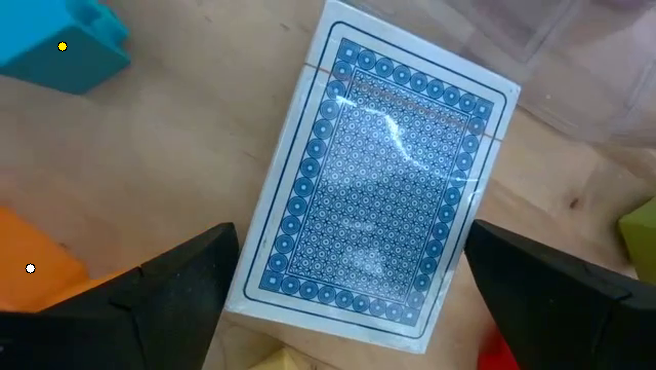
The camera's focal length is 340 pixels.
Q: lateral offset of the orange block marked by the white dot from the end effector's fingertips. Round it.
Around 9 centimeters left.
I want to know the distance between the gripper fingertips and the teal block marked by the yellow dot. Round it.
9 centimeters from the fingertips.
